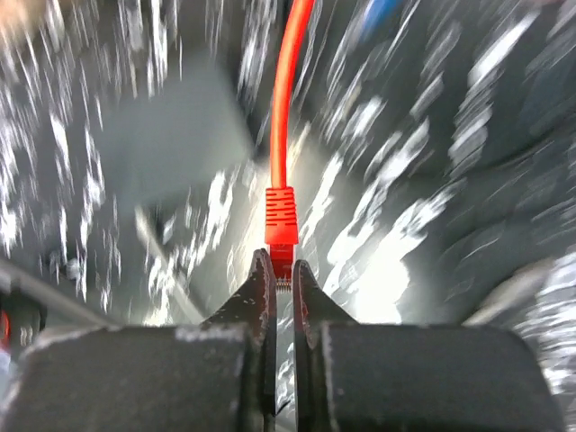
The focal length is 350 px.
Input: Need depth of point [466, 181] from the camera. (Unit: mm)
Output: 257
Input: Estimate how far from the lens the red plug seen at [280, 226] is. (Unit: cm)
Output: 13.6
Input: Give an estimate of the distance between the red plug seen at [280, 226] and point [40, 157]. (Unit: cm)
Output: 40.0
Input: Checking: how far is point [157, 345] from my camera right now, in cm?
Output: 3.3
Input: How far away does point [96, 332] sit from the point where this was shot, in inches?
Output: 1.3
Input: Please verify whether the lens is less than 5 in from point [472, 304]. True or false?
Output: False
